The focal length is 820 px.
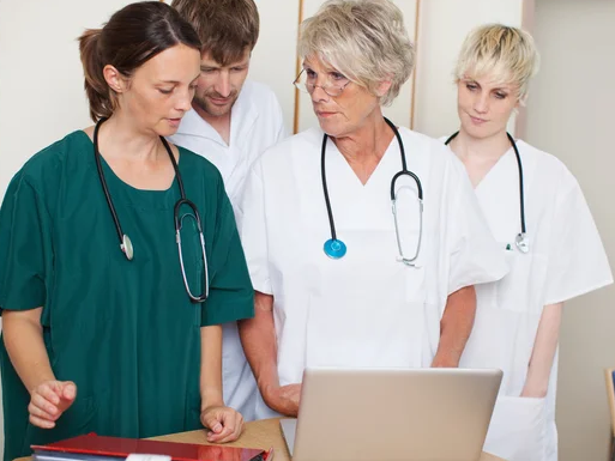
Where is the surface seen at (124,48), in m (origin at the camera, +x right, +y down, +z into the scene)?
(-0.38, -0.38, 1.71)

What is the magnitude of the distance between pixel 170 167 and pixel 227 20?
435 mm

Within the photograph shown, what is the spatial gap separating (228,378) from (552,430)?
0.98 metres

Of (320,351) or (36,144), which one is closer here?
(320,351)

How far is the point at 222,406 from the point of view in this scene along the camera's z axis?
1757 millimetres

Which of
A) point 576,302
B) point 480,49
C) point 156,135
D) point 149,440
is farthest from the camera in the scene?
point 576,302

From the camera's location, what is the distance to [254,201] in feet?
6.63

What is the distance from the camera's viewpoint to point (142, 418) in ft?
5.86

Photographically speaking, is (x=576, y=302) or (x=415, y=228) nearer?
(x=415, y=228)

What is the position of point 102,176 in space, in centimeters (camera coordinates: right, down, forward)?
(-43, -11, 173)

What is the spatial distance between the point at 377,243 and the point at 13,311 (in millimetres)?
836

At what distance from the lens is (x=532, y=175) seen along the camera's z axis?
241 centimetres

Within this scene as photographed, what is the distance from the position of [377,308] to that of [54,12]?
139cm

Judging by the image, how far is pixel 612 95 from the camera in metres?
3.55

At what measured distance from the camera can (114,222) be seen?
1.72 meters

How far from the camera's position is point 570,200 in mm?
2416

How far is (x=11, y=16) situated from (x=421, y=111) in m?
1.53

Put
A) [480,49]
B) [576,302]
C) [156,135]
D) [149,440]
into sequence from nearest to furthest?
[149,440] < [156,135] < [480,49] < [576,302]

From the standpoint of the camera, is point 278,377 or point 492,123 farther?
point 492,123

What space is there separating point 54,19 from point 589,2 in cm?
221

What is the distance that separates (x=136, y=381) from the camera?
1745mm

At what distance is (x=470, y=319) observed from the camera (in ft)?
6.84

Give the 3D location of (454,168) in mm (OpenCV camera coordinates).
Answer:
(383, -162, 2125)
